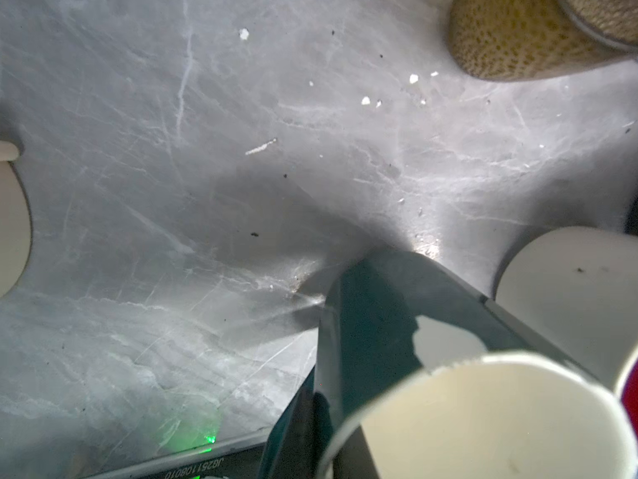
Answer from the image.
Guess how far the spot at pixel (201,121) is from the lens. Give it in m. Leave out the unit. 0.156
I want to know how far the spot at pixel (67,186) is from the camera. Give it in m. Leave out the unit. 0.165
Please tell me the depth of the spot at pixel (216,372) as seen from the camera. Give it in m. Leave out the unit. 0.192
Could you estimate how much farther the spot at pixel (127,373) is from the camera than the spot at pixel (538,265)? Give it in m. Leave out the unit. 0.045
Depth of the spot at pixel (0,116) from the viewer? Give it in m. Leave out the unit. 0.157
